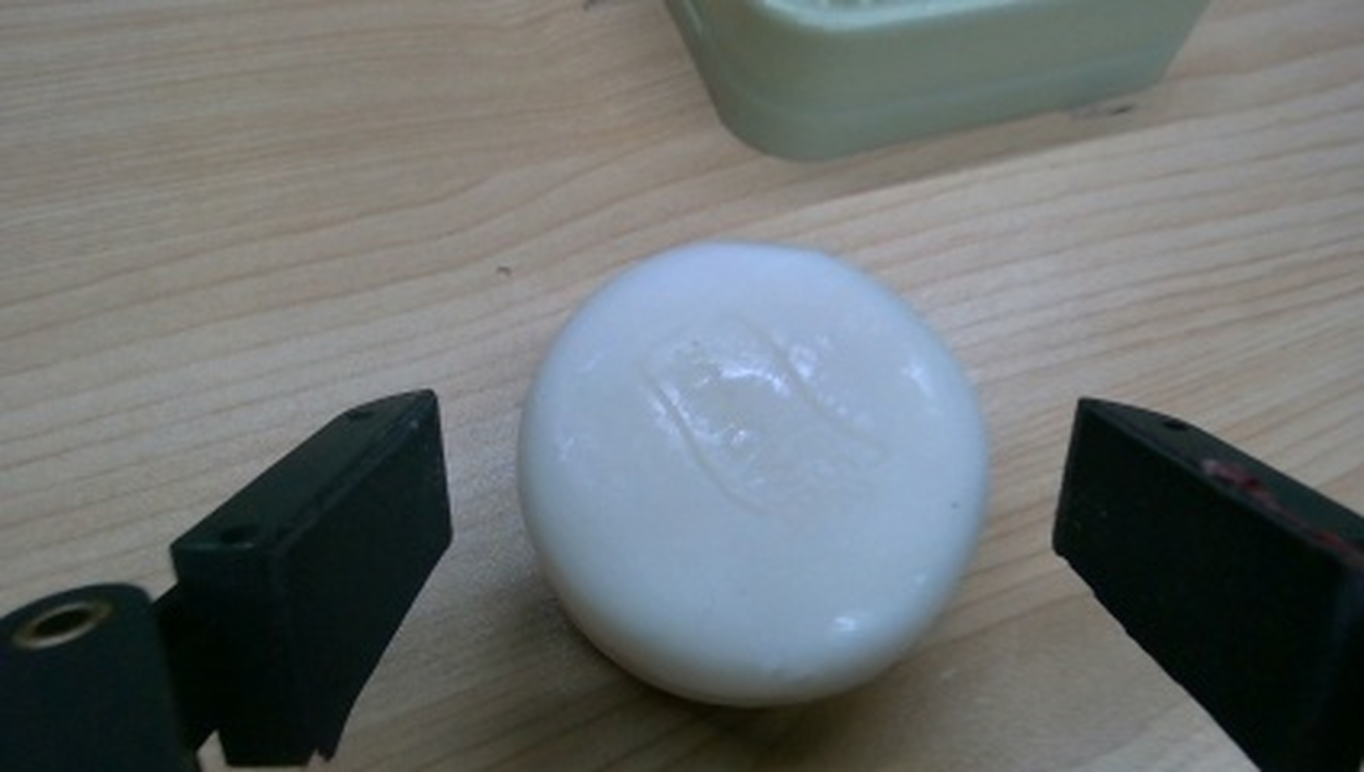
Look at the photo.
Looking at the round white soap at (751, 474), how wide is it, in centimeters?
6.2 cm

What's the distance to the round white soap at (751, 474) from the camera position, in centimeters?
8.9 cm

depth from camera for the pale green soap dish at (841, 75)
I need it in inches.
5.6 in

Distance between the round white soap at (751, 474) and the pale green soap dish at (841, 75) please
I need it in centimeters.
9.5 cm

